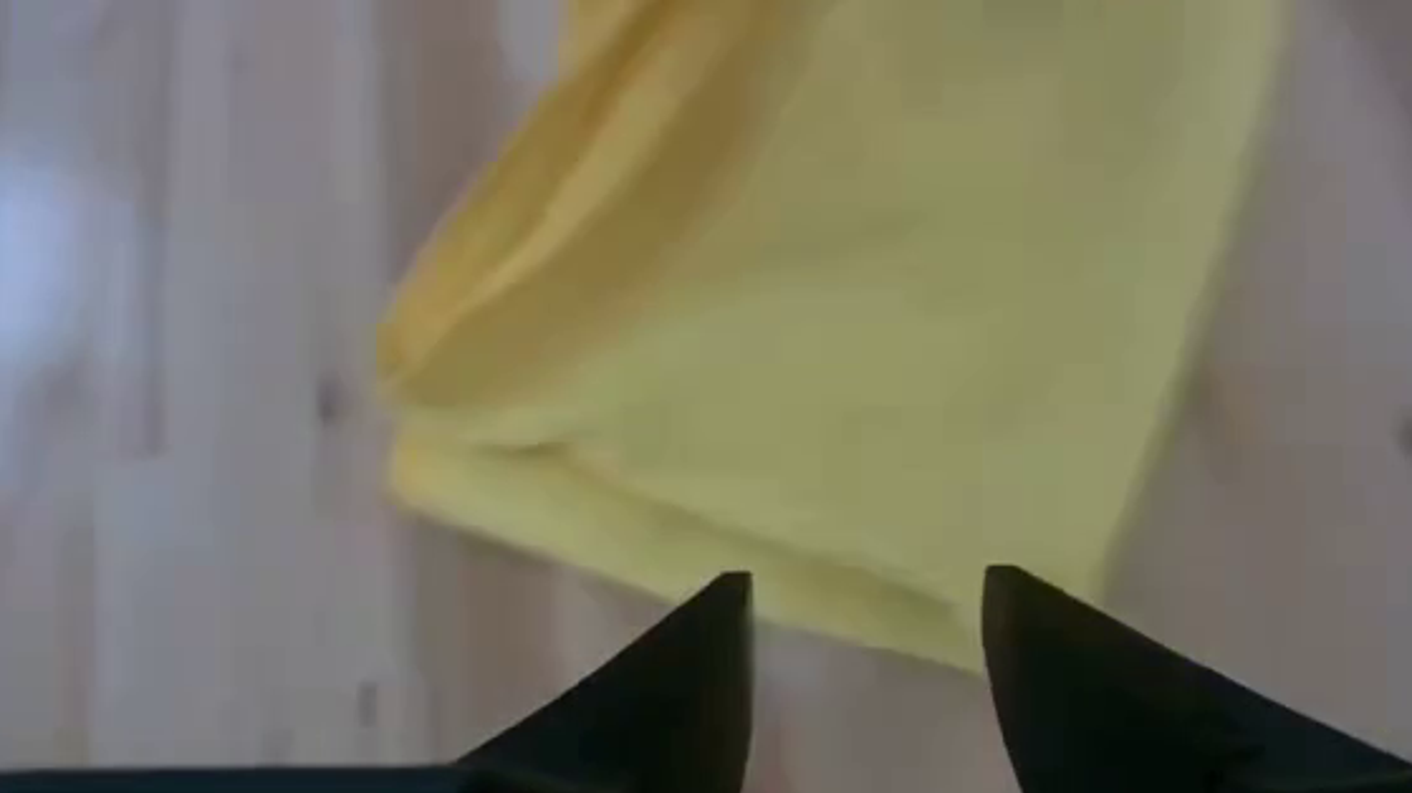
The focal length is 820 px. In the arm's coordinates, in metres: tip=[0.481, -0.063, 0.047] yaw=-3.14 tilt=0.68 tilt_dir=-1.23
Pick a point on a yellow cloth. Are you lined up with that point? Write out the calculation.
Yellow cloth: pixel (789, 332)
Spot straight below the gripper: (905, 630)
Gap right in the image ~ -0.021 m
Gap up in the image ~ 0.059 m
Image right, in the arm's axes = (cos(yaw), sin(yaw)) = (cos(-3.14), sin(-3.14)) = (-1.000, -0.002)
Image up, in the arm's axes = (-sin(yaw), cos(yaw)) = (0.002, -1.000)
Move = gap right * image right + gap up * image up = -0.021 * (-1.000, -0.002) + 0.059 * (0.002, -1.000) = (0.021, -0.059) m
Goal = tip + move = (0.481, -0.063) + (0.021, -0.059) = (0.502, -0.122) m
Length of the move = sqrt(0.021**2 + (-0.059)**2) = 0.063 m
Lined up (within 0.02 m)? 0.063 >= 0.02, so no
